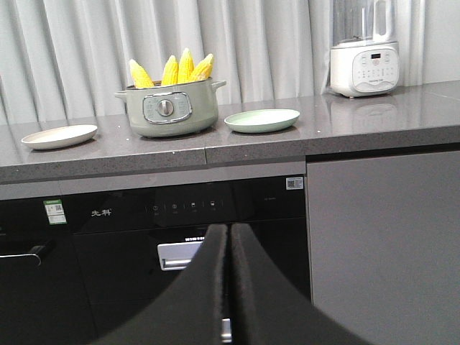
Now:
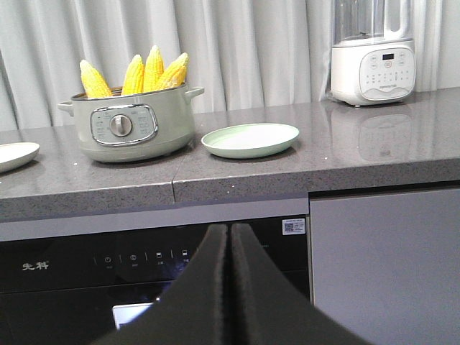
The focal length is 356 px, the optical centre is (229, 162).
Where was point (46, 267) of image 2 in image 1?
[109, 213]
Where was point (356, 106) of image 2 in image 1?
[350, 98]
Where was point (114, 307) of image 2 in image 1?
[158, 246]
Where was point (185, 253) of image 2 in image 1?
[212, 203]
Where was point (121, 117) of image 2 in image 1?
[166, 101]
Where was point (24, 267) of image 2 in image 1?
[92, 214]
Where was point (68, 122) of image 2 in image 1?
[110, 113]
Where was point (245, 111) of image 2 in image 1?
[257, 103]
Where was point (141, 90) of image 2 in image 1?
[177, 83]
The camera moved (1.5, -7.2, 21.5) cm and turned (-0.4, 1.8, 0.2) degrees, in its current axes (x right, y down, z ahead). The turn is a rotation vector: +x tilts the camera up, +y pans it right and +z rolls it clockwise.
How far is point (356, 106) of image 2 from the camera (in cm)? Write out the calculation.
In image 1: (350, 98)
Lens distortion: small
With the camera's turn undone = (350, 98) rotated by (0.4, -1.8, -0.2) degrees = (338, 96)
Parallax in x = 338 - 356 = -18 px
Pixels from centre = 338 - 229 = 109 px
Depth = (focal length * move right - pixels from centre * move ahead) / parallax = (356 * 1.5 - 109 * 21.5) / (-18) = (534 - 2343.5) / (-18) = -1809.5 / (-18) = 100.5 cm
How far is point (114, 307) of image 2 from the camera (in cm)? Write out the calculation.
In image 1: (158, 246)
Lens distortion: small
With the camera's turn undone = (158, 246) rotated by (0.4, -1.8, -0.2) degrees = (147, 244)
Parallax in y = 244 - 307 = -63 px
Pixels from centre = 244 - 162 = 82 px
Depth = (focal length * move down - pixels from centre * move ahead) / parallax = (356 * (-7.2) - 82 * 21.5) / (-63) = (-2563.2 - 1763) / (-63) = -4326.2 / (-63) = 68.7 cm
